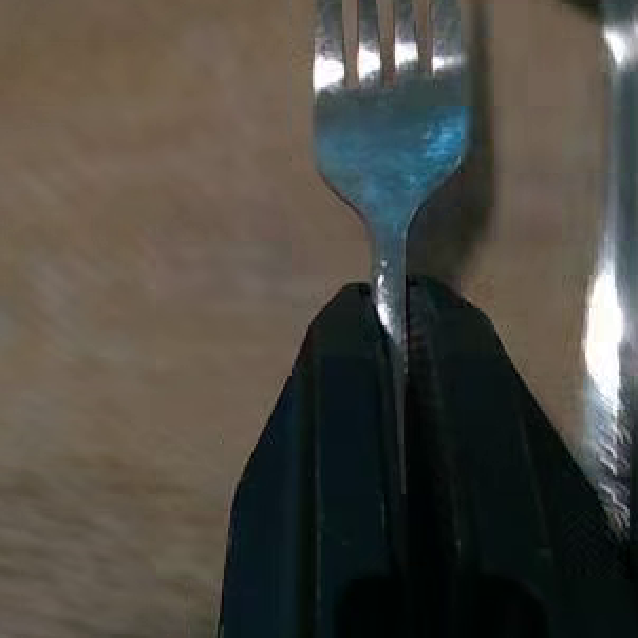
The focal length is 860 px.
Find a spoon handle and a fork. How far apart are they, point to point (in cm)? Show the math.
Spoon handle: pixel (622, 419), depth: about 9.6 cm
Fork: pixel (391, 117), depth: about 11.5 cm
Gap in the image plane: about 4.3 cm
Depth gap = 11.5 - 9.6 = 1.9 cm
Total distance = sqrt(gap in the image plane^2 + depth gap^2) = sqrt(4.3^2 + 1.9^2) = 4.7 cm
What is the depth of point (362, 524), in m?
0.067
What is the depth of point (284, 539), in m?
0.067
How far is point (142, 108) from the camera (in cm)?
17.2
